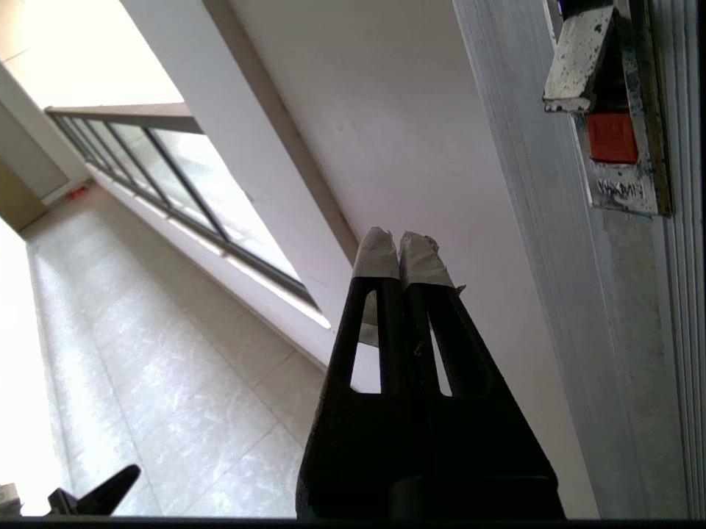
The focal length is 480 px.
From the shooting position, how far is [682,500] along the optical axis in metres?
0.239

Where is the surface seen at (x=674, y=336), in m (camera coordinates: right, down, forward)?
(0.118, 0.026, 0.172)

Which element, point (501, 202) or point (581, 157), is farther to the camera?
point (501, 202)

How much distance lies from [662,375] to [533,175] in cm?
9.7

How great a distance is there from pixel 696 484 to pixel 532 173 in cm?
17.4

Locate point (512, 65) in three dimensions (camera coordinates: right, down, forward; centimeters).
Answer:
(5.2, -6.5, 15.5)

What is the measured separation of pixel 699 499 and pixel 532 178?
0.186 metres

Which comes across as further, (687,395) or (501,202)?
(501,202)

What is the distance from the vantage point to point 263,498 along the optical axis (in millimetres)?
1781

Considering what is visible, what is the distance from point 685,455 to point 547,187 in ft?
0.473

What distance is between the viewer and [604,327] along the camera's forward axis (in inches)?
7.74

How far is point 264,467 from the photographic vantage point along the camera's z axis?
1886mm

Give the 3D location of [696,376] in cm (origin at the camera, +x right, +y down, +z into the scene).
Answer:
(12.6, 4.1, 17.3)

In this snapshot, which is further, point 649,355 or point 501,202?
point 501,202

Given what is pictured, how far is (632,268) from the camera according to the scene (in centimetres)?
16.9

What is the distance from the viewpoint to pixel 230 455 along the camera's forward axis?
2.007 metres

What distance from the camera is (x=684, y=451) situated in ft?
0.691

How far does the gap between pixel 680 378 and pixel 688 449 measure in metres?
0.049

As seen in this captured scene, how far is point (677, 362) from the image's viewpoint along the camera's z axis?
0.178m

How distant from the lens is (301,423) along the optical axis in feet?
6.490

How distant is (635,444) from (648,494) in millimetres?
50
